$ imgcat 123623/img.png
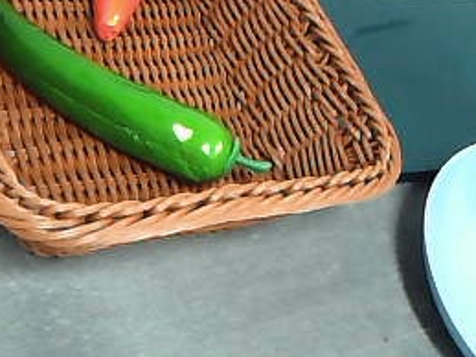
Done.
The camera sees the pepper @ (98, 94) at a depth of 37.9 cm.
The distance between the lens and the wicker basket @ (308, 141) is 40.8 cm.
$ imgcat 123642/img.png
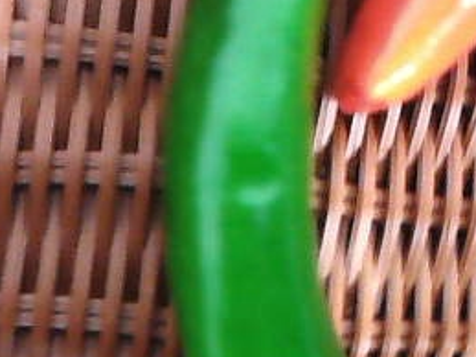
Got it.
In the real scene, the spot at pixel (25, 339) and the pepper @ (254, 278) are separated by 5.1 cm, point to point.
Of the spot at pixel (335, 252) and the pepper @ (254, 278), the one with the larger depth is the spot at pixel (335, 252).
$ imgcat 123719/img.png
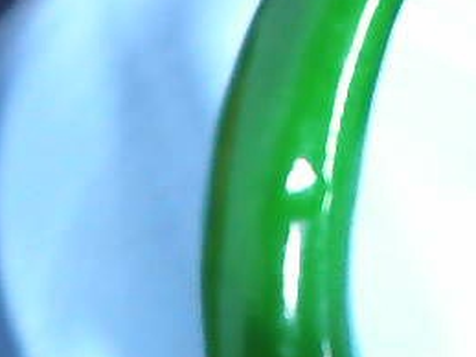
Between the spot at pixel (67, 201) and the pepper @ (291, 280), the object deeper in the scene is the spot at pixel (67, 201).
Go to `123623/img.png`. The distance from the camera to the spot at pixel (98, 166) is 38.7 cm.
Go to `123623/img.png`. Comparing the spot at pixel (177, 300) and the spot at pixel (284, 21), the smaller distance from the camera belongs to the spot at pixel (177, 300).
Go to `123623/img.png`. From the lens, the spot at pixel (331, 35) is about 41.7 cm away.
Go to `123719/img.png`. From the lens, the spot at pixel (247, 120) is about 10.7 cm away.
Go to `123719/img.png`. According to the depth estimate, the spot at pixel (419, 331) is 20.9 cm from the camera.
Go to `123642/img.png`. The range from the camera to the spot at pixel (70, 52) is 14.0 cm.
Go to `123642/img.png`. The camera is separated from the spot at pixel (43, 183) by 14.1 cm.
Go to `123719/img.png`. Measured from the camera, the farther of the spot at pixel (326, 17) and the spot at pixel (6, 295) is the spot at pixel (6, 295).
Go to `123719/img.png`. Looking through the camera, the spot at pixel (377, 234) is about 21.3 cm away.
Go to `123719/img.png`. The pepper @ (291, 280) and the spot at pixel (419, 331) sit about 11.8 cm from each other.
